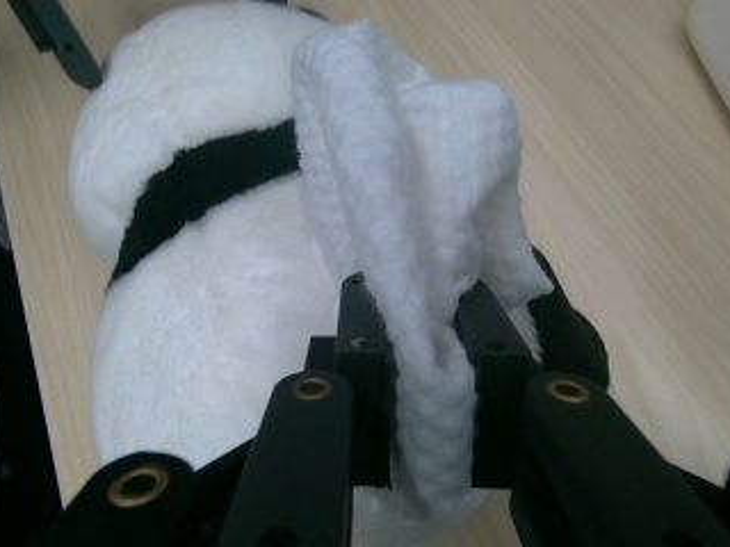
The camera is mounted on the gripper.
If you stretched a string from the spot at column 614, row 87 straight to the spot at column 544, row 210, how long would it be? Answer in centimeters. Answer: 9.8 centimeters
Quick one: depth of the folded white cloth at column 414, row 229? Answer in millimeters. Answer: 90 millimeters
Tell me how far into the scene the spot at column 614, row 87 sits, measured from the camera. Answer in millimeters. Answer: 290 millimeters
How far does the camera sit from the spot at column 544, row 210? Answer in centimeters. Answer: 25.9 centimeters
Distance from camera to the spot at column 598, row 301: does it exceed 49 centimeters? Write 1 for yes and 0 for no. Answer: 0
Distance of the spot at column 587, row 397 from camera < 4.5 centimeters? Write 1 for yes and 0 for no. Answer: 0
